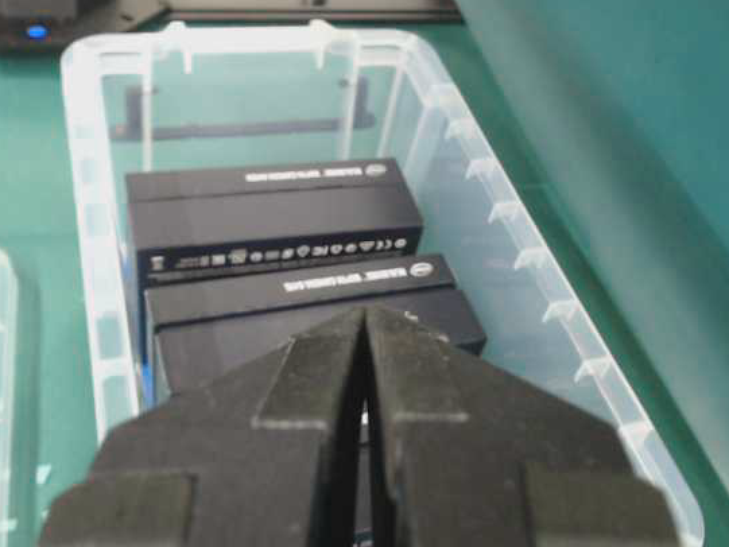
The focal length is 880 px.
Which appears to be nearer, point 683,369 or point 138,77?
point 138,77

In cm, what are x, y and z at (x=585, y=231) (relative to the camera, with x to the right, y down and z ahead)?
(15.8, -3.0, 62.6)

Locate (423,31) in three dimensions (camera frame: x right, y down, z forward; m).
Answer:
(0.053, -0.216, 0.785)

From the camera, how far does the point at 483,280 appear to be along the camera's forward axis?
15.97 inches

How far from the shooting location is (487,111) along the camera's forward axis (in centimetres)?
71.3

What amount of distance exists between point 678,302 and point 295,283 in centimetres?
28.0

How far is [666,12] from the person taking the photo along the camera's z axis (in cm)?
57.3

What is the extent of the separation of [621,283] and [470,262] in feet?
0.70

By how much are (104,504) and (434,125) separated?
387 mm

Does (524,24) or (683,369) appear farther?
(524,24)

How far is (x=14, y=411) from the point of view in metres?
0.46

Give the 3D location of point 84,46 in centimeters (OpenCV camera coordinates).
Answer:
(-13.3, -10.8, 41.6)

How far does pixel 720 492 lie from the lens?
489 millimetres

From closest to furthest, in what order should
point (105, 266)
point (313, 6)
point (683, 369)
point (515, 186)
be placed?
point (105, 266) < point (683, 369) < point (515, 186) < point (313, 6)

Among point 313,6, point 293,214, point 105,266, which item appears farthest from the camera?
point 313,6

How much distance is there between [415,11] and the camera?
794 mm

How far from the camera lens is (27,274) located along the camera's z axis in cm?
52.1

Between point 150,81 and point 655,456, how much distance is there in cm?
29.1

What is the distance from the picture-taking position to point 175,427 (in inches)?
3.44

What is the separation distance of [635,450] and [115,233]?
21.4 centimetres

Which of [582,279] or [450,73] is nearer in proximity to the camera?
[582,279]

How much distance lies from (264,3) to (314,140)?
33.0 centimetres

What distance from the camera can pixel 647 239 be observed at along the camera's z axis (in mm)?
582
